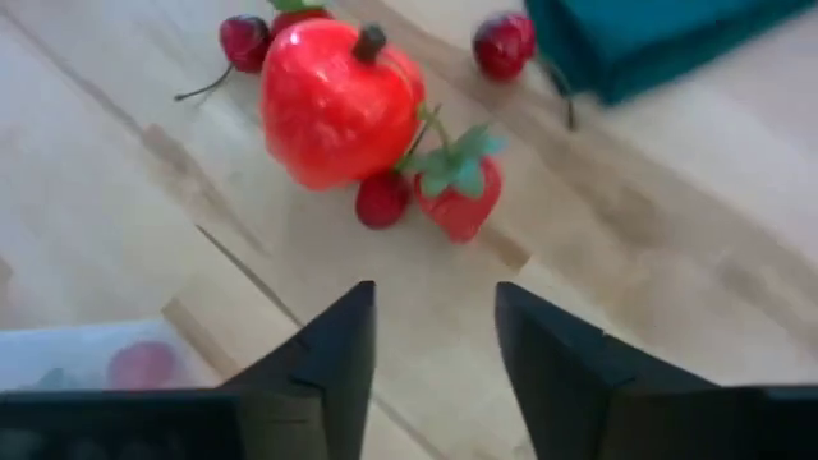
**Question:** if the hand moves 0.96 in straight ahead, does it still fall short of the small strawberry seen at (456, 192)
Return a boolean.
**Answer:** True

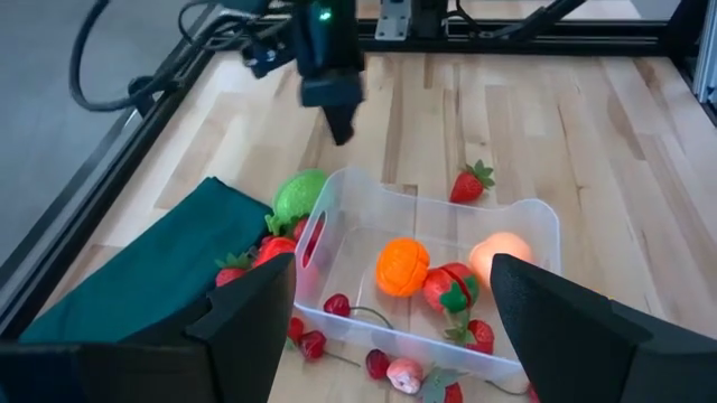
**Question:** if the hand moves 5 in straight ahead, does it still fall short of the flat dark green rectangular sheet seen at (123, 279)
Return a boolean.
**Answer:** True

